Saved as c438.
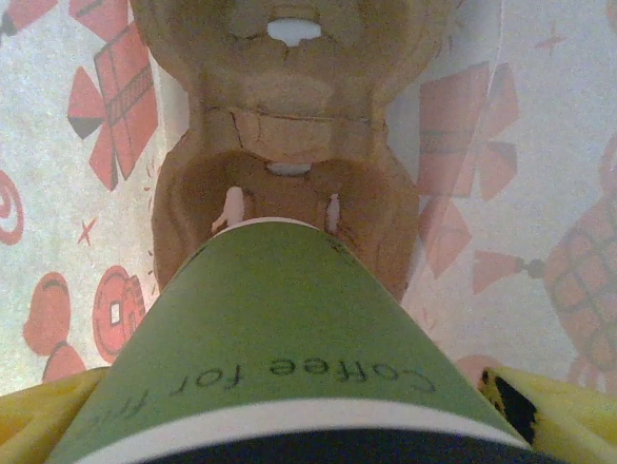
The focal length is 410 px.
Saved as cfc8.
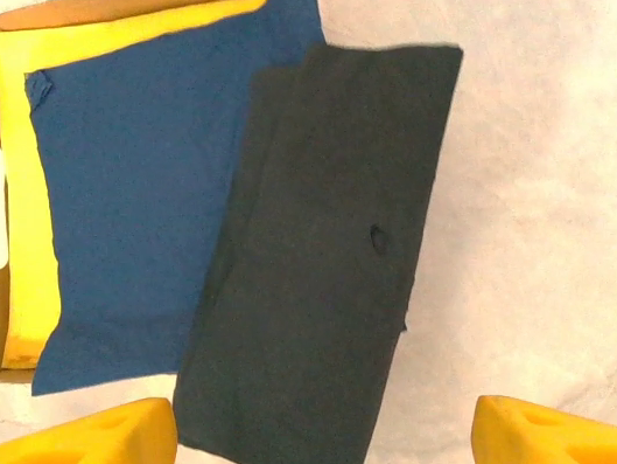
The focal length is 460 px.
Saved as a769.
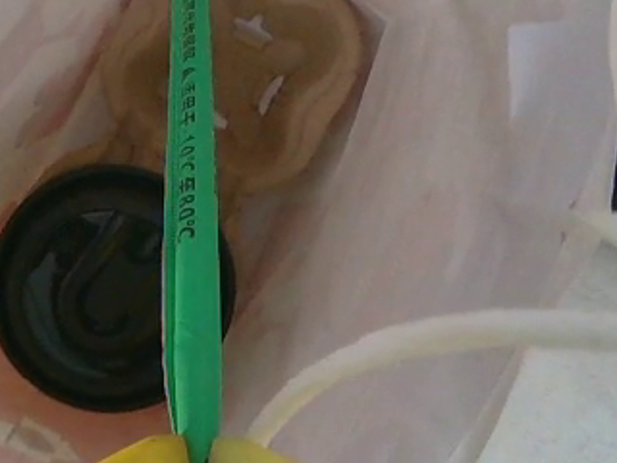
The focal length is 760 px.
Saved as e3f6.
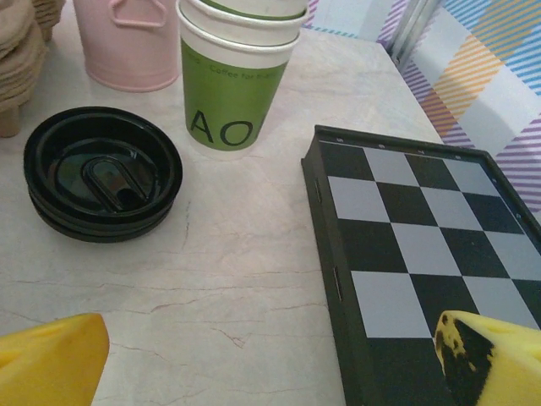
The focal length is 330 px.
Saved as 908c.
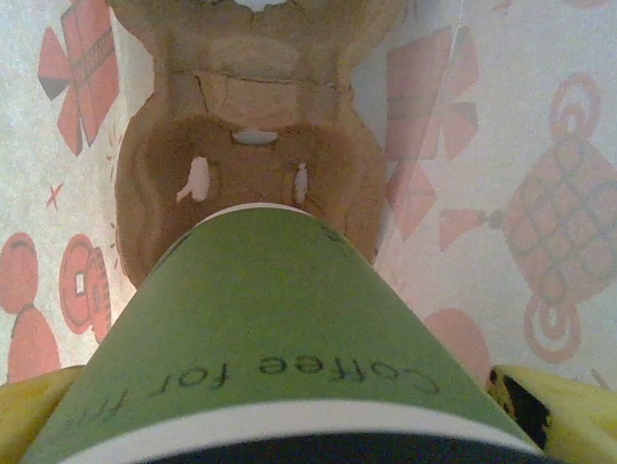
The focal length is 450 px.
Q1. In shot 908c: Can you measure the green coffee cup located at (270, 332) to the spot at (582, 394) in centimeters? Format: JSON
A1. {"answer_cm": 5.5}

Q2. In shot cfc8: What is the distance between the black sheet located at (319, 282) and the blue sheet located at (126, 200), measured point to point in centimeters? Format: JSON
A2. {"answer_cm": 13.6}

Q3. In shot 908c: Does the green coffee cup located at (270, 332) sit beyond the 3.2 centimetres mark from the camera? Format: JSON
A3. {"answer": true}

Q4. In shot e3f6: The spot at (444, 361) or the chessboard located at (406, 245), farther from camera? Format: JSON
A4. {"answer": "chessboard located at (406, 245)"}

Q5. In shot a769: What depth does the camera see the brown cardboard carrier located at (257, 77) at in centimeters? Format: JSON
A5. {"answer_cm": 37.9}

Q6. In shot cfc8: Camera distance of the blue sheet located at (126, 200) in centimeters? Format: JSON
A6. {"answer_cm": 27.1}

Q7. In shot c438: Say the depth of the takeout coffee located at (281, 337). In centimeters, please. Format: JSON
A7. {"answer_cm": 6.4}

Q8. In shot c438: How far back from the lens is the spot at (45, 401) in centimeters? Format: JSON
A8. {"answer_cm": 7.2}

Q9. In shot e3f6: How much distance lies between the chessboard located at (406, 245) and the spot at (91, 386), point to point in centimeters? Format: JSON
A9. {"answer_cm": 19.7}

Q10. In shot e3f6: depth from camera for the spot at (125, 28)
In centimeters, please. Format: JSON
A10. {"answer_cm": 28.0}

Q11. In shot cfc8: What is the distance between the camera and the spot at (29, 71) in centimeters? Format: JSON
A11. {"answer_cm": 28.4}

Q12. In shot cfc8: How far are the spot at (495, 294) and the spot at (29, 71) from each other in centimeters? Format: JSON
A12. {"answer_cm": 30.7}

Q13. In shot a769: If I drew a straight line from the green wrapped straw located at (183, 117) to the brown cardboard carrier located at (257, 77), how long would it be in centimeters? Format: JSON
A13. {"answer_cm": 25.7}

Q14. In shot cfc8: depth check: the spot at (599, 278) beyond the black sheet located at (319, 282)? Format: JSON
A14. {"answer": true}

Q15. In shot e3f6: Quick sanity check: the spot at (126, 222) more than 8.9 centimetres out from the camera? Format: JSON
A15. {"answer": true}

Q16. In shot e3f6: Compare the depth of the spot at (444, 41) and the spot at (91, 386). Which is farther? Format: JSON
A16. {"answer": "spot at (444, 41)"}

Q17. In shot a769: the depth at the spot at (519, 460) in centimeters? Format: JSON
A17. {"answer_cm": 42.3}

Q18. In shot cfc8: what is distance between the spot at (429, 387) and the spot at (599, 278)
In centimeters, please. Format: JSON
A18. {"answer_cm": 11.0}

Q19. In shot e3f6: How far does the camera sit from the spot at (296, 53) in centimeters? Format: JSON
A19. {"answer_cm": 46.1}

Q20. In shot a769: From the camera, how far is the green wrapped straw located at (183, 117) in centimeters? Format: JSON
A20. {"answer_cm": 12.8}

